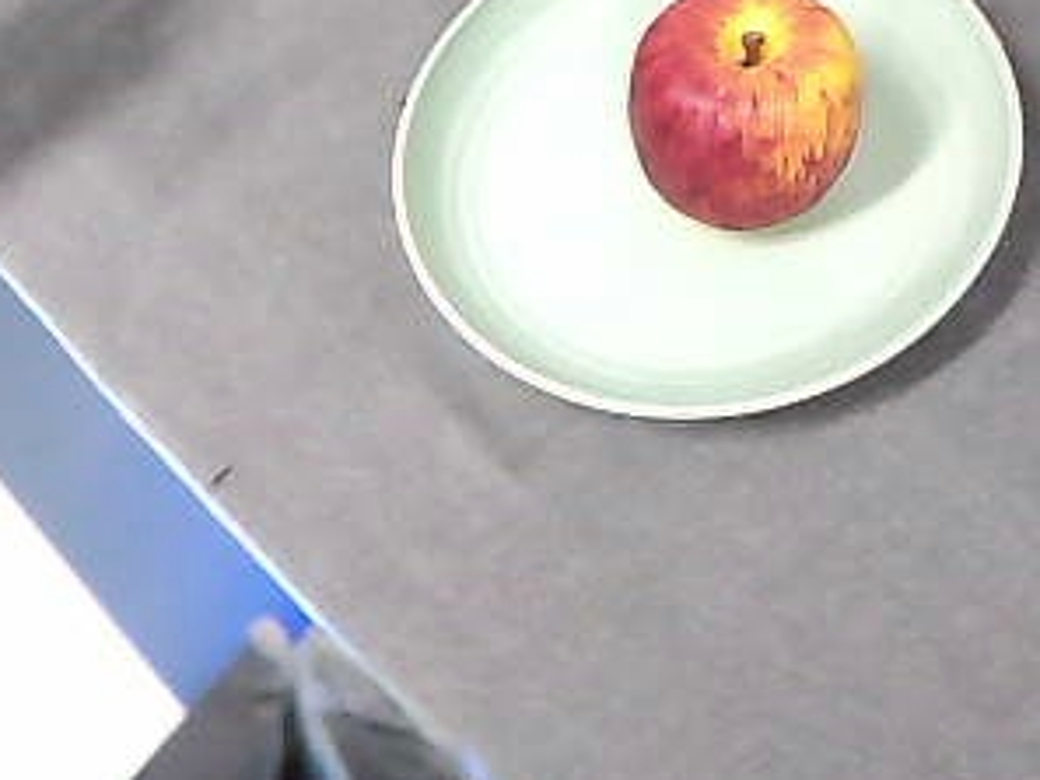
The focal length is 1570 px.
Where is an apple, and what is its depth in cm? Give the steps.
Pixel: (747, 106)
Edge pixels: (628, 103), (863, 103)
Span in the image = 863 - 628 = 235 px
Actual span ≈ 6.9 cm
Distance from the camera = focal length * actual span / span in the image = 1570 * 6.9 / 235 = 46.1 cm
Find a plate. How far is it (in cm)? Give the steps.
Pixel: (548, 260)
Edge pixels: (393, 160), (1024, 160)
Span in the image = 1024 - 393 = 631 px
Actual span ≈ 19.9 cm
Distance from the camera = focal length * actual span / span in the image = 1570 * 19.9 / 631 = 49.5 cm
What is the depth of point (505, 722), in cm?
47.9
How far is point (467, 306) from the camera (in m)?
0.534
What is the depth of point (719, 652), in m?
0.471
